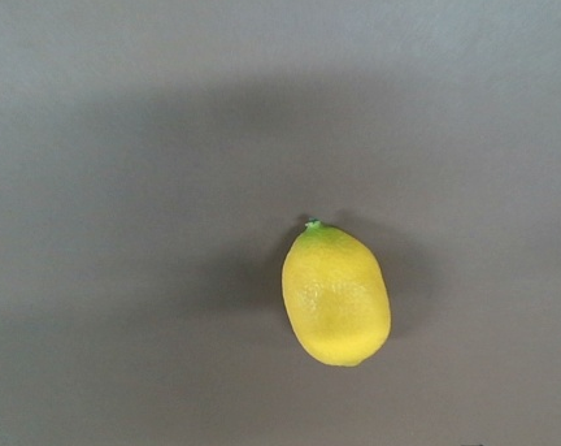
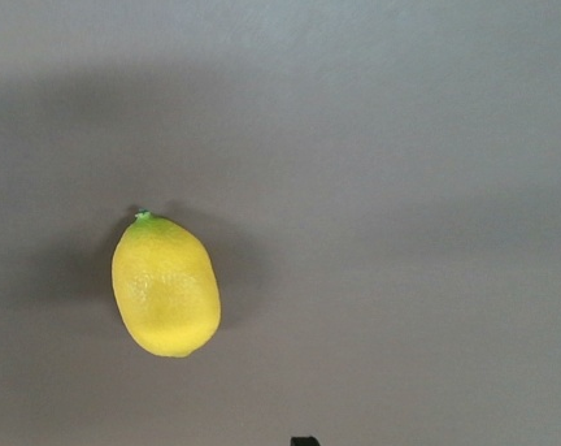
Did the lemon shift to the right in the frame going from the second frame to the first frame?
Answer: yes
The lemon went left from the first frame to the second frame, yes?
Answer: yes
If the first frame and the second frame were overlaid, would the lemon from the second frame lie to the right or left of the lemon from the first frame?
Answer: left
